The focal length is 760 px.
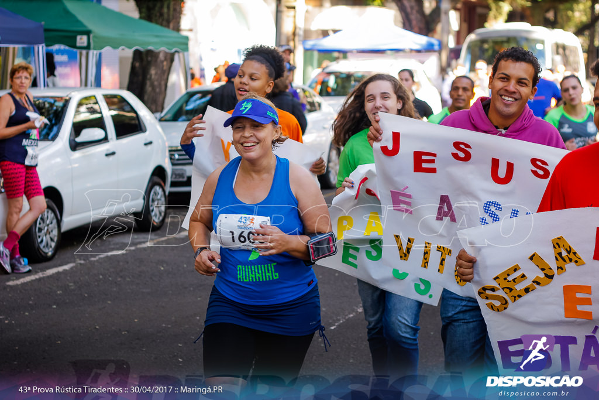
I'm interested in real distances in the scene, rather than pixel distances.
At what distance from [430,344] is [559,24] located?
140 feet

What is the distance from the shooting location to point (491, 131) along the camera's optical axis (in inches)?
156

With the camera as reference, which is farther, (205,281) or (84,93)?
(84,93)

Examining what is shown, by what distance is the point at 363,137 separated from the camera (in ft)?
14.9

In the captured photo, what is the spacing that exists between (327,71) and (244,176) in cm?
1332

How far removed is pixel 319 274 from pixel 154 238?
2796mm

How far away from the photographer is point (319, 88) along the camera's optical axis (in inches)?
642

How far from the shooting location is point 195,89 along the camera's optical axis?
12.6 m

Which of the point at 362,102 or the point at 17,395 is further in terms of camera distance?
the point at 362,102

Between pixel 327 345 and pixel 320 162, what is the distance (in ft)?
5.58

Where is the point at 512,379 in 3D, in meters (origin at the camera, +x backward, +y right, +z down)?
(-3.36, 0.94, 0.80)

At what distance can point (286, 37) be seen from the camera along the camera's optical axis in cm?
2195

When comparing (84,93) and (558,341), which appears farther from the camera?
(84,93)

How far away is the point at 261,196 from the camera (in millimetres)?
3424

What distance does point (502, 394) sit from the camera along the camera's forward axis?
129 inches

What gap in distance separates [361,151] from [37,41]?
7336 millimetres

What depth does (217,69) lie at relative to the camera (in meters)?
15.9

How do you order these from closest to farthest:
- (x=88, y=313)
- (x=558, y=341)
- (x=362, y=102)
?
(x=558, y=341) → (x=362, y=102) → (x=88, y=313)

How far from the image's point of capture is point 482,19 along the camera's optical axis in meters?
52.5

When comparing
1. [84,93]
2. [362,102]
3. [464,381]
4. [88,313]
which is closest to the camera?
[464,381]

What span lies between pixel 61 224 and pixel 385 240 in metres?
5.24

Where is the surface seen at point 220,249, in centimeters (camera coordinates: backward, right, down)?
(-351, -37, 23)

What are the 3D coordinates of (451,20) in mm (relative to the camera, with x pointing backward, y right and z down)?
(-42312, 8485, -10038)
